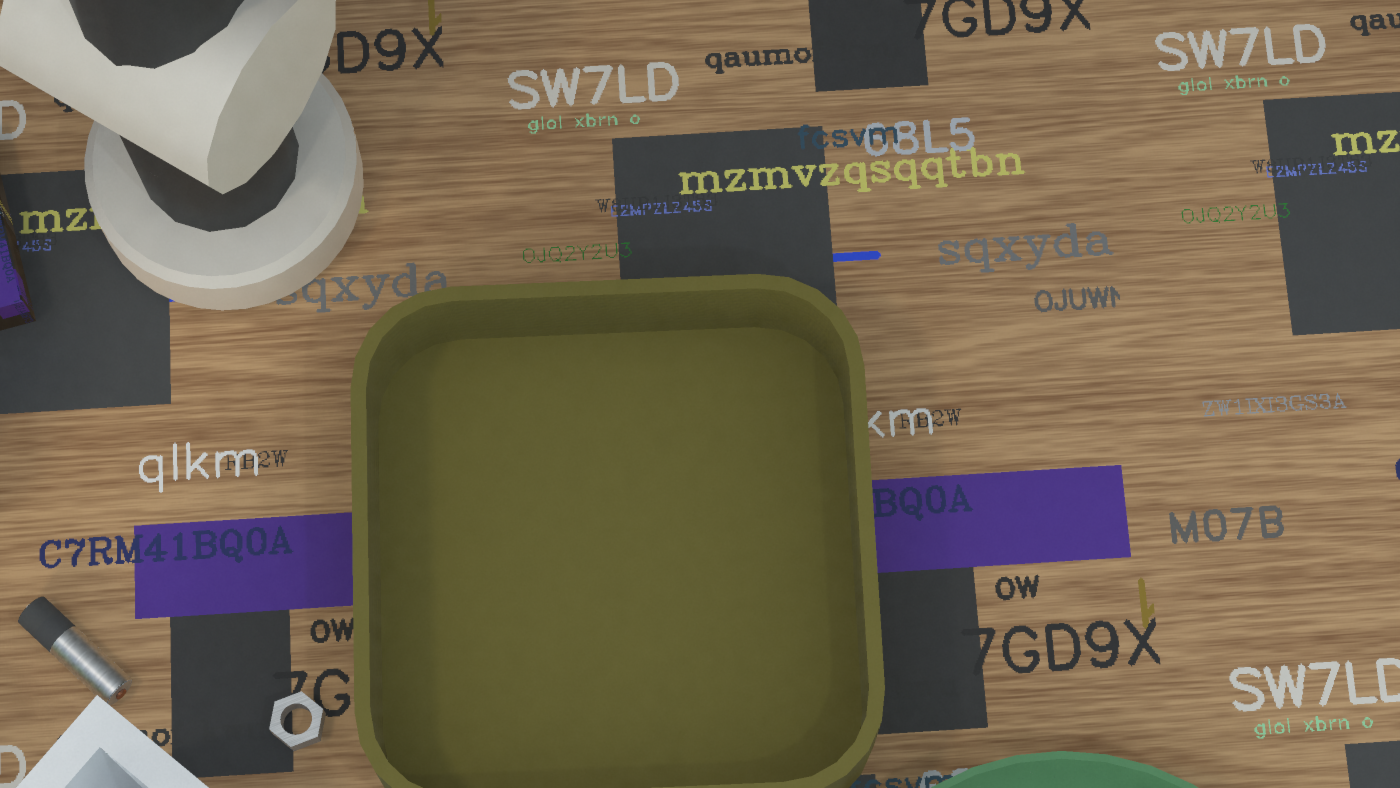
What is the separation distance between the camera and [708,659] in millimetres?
1201

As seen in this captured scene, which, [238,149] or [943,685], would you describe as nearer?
[238,149]

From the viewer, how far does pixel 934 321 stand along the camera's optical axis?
1.246 m

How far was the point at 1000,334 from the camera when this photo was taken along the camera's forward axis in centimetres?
124.4

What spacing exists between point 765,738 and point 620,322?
0.583 ft

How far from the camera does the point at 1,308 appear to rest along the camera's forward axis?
1.220m

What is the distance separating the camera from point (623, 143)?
1.268 meters

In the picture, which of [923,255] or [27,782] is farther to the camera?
[923,255]

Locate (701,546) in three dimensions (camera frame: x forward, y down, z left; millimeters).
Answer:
(1215, 61, -1)

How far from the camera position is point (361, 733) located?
3.750 ft

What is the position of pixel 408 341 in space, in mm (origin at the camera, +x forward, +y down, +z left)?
(1219, -21, 117)

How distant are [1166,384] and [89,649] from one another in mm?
444

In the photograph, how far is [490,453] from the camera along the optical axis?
122.6 centimetres

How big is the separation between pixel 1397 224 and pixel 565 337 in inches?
13.68

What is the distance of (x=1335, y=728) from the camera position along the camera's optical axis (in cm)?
119.7

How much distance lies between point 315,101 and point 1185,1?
369mm
